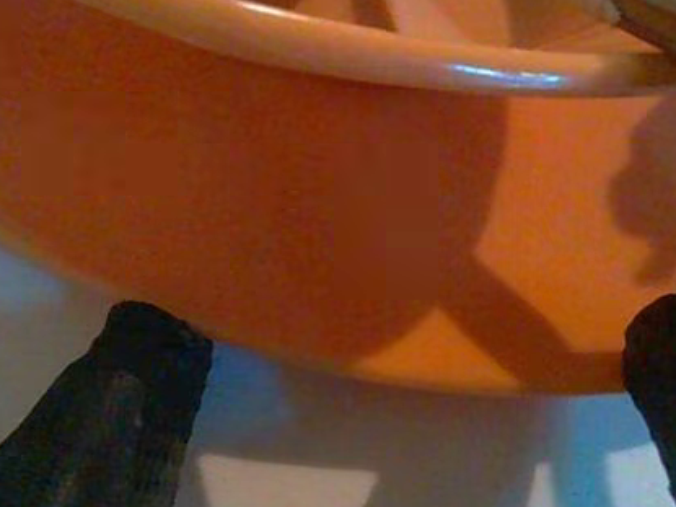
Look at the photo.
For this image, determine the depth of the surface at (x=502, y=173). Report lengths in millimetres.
That's 120 millimetres.

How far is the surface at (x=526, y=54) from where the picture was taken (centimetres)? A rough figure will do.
I'd estimate 6 centimetres.

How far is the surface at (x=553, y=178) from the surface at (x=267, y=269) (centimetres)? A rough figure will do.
6 centimetres or so.

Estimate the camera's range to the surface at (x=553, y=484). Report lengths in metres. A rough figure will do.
Approximately 0.11 metres.

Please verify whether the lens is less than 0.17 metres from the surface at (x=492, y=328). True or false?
true

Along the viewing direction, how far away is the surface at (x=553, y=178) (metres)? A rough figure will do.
That's 0.12 metres.

